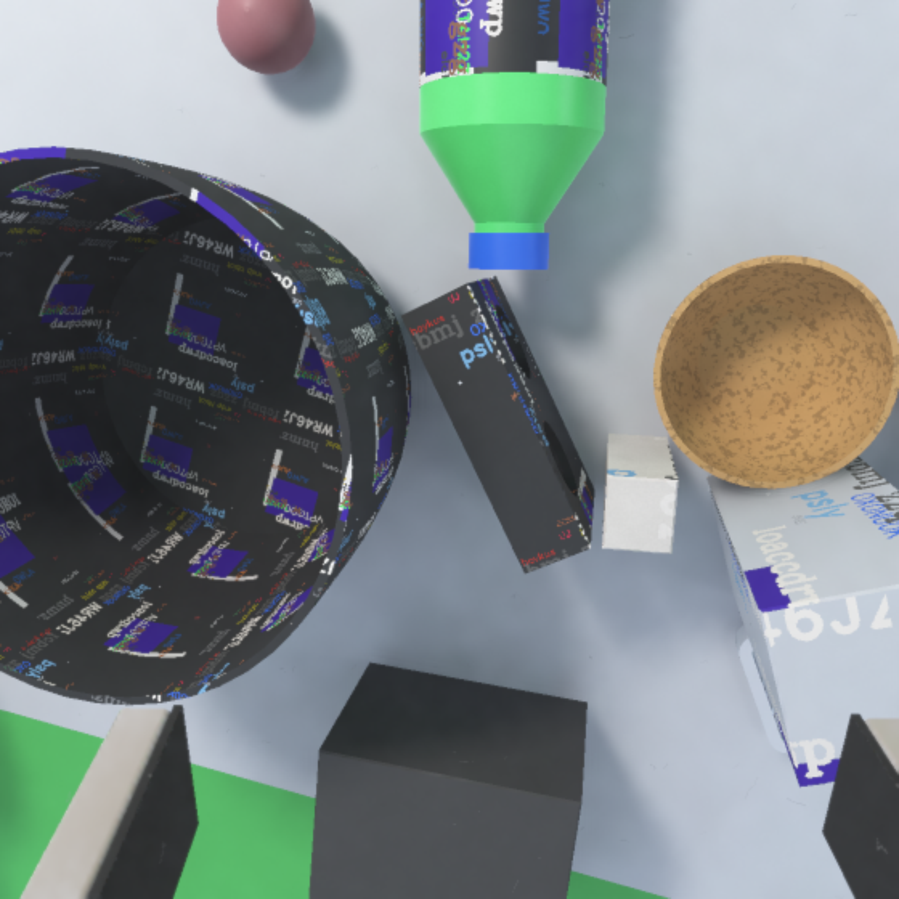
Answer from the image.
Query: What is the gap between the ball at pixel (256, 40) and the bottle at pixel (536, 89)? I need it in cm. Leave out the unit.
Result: 5
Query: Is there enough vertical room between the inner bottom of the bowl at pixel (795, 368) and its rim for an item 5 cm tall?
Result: No
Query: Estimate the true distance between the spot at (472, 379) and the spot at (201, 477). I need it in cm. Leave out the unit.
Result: 17
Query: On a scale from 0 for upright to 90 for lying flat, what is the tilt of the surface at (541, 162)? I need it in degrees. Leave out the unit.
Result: 46
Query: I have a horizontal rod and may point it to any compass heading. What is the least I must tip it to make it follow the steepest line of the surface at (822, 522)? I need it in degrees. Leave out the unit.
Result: 90
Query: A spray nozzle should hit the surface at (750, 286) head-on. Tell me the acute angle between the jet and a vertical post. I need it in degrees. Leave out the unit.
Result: 57
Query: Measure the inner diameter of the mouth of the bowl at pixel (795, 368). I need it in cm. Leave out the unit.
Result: 8
